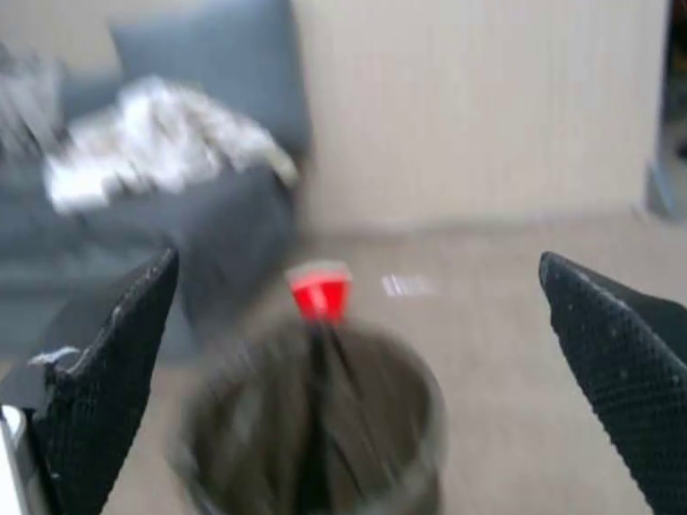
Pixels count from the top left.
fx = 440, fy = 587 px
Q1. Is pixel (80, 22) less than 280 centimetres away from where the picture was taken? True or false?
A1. true

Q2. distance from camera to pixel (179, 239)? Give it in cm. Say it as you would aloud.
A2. ninety centimetres

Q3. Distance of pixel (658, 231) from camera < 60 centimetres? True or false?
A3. false

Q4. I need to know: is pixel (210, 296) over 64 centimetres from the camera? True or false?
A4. true

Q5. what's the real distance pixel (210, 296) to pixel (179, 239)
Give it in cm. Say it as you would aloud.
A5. fourteen centimetres

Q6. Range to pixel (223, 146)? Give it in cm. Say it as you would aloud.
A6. one hundred twenty-nine centimetres

